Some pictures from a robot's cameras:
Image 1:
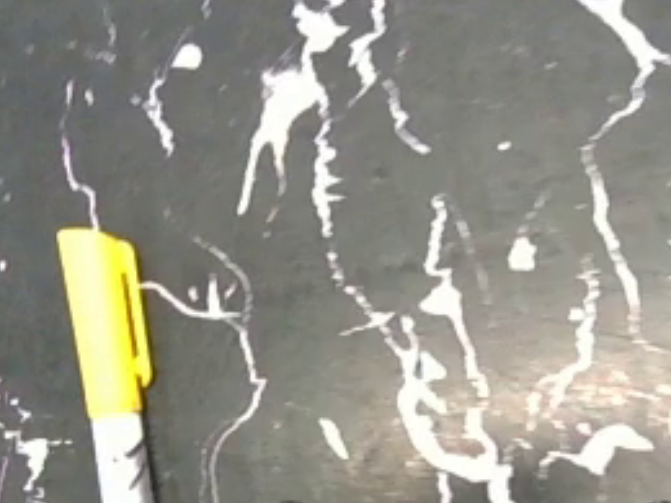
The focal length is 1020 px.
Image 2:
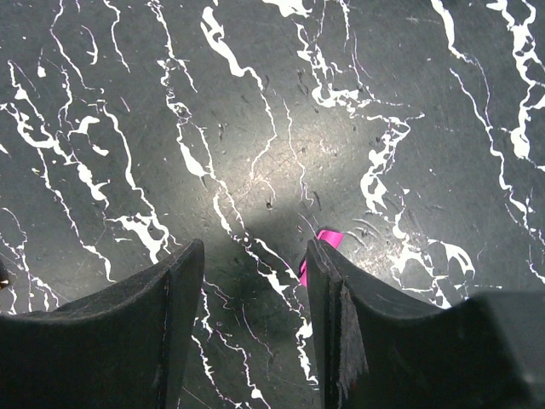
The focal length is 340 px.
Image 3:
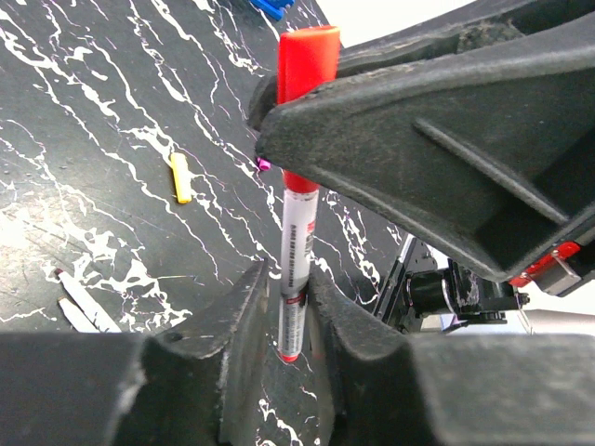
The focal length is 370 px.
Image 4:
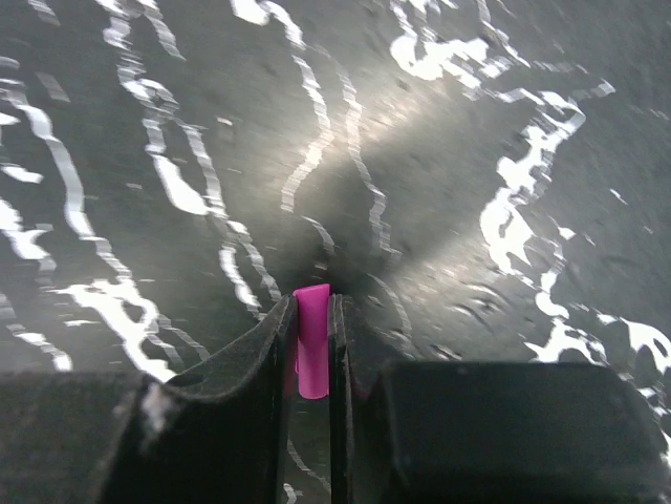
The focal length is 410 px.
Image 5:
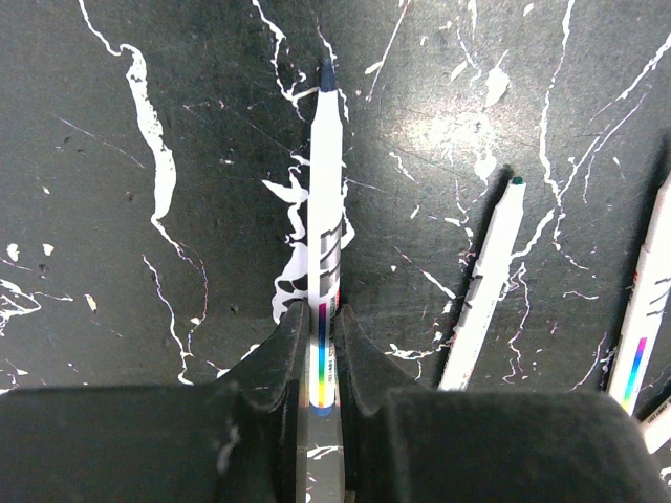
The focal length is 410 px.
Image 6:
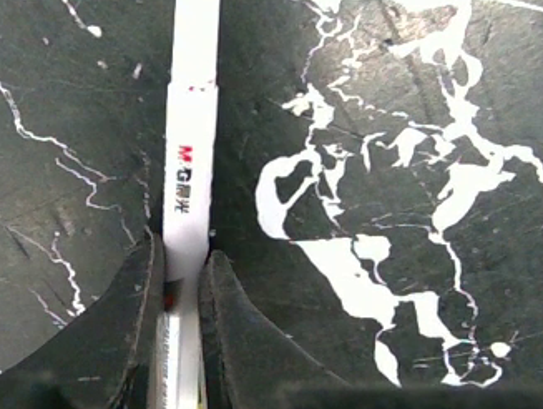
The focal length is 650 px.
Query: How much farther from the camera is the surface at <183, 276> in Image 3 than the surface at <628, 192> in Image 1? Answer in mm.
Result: 68mm
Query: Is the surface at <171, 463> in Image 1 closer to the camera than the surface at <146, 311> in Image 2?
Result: no
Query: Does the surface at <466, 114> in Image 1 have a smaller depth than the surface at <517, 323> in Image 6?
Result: no
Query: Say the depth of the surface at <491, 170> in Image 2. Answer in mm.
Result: about 228mm
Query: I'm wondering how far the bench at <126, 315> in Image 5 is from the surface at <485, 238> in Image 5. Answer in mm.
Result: about 128mm
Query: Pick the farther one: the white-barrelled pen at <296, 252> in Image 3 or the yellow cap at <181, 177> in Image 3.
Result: the yellow cap
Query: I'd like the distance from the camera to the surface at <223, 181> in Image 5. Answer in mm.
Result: about 119mm
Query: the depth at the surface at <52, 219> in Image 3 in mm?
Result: about 243mm
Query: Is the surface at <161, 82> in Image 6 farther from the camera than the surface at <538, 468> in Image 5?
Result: yes
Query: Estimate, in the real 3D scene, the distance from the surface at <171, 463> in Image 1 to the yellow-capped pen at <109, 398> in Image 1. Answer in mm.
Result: about 20mm
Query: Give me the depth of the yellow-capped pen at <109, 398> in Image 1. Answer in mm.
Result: about 229mm
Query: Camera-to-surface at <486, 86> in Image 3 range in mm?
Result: about 79mm
